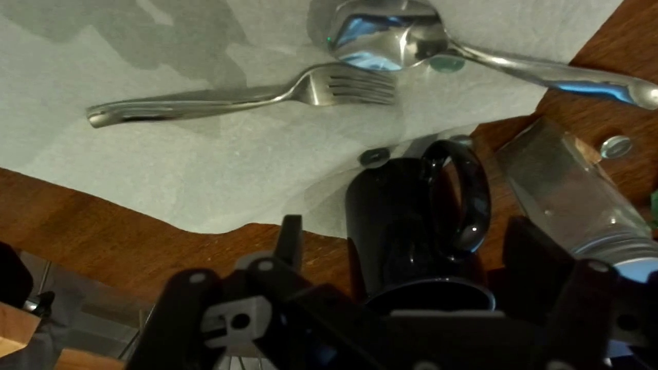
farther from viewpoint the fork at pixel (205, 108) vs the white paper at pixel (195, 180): The white paper
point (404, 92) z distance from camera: 22 cm
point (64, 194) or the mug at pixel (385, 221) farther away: Point (64, 194)
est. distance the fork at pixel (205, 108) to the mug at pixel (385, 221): 13 cm
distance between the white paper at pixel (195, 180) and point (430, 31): 18 cm
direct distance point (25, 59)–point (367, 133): 20 cm
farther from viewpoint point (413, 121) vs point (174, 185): Point (174, 185)
